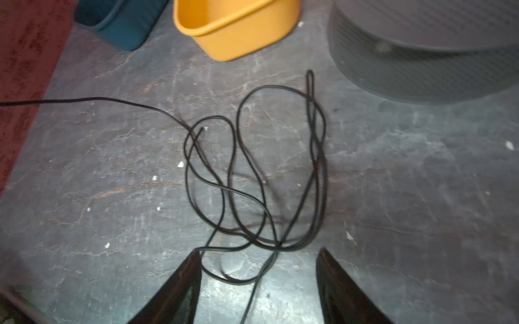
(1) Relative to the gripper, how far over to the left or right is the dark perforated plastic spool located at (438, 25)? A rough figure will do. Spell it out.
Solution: twelve centimetres to the right
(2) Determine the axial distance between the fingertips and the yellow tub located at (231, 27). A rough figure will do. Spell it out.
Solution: nineteen centimetres
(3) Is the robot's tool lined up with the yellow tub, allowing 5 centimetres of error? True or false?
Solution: false
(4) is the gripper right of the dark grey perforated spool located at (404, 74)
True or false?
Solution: false
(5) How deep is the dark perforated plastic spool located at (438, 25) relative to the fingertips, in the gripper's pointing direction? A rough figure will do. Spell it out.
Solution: eight centimetres
